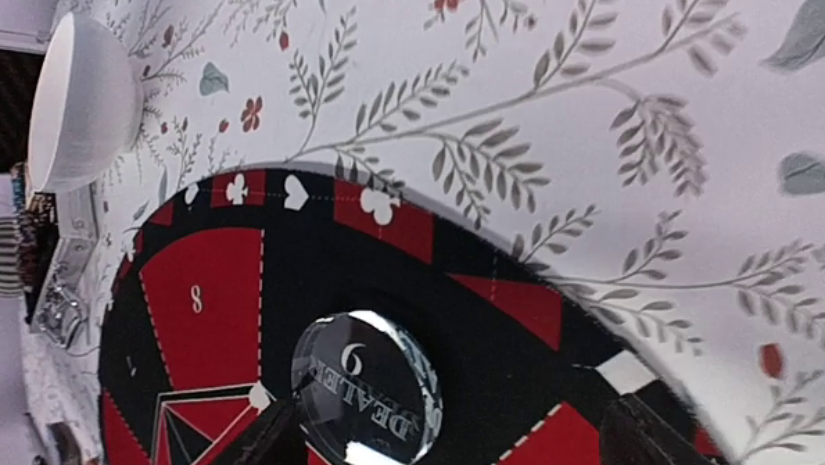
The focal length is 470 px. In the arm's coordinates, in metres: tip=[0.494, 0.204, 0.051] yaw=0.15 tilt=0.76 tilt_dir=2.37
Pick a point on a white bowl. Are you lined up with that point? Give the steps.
White bowl: at (88, 102)
Where the gripper would land if lowered vertically: (519, 380)
Gap right in the image ≈ -0.223 m
Gap up in the image ≈ 0.118 m
Image right, in the arm's axes = (cos(yaw), sin(yaw)) = (cos(0.15), sin(0.15)) = (0.989, 0.149)
Image up, in the arm's axes = (-sin(yaw), cos(yaw)) = (-0.149, 0.989)
Move = gap right * image right + gap up * image up = -0.223 * (0.989, 0.149) + 0.118 * (-0.149, 0.989) = (-0.238, 0.083) m
Goal = tip + move = (0.494, 0.204) + (-0.238, 0.083) = (0.256, 0.287) m
Distance to move = sqrt((-0.238)^2 + 0.083^2) = 0.252 m
Lined up (within 0.02 m)? 0.252 >= 0.02, so no
